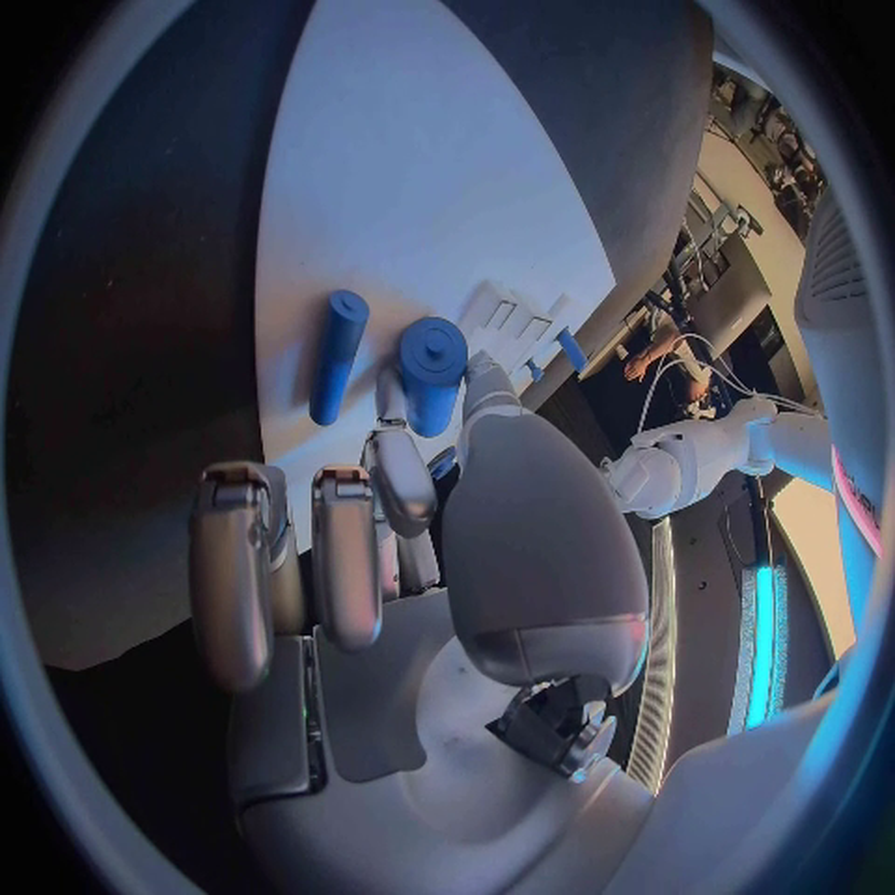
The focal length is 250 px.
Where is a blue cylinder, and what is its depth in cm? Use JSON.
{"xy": [345, 312], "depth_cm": 7.3}
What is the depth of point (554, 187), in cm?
9.3
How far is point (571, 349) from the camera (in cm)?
24.7
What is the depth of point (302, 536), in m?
0.242
